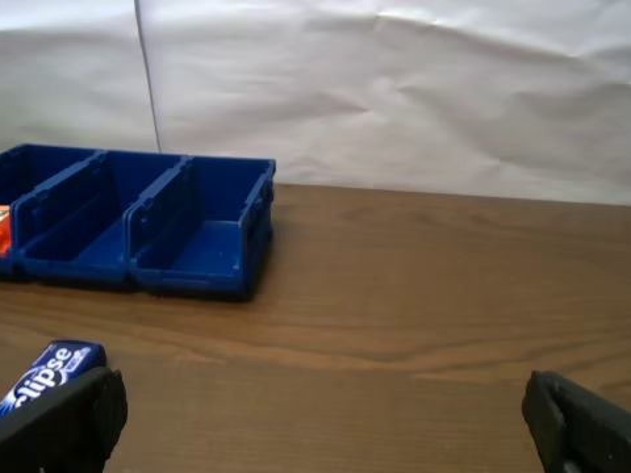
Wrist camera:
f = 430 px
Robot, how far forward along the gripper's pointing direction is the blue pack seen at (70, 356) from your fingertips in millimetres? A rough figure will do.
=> About 142 mm along the axis.
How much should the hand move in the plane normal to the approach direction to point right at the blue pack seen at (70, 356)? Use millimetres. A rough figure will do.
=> The gripper should go 179 mm left and 133 mm down.
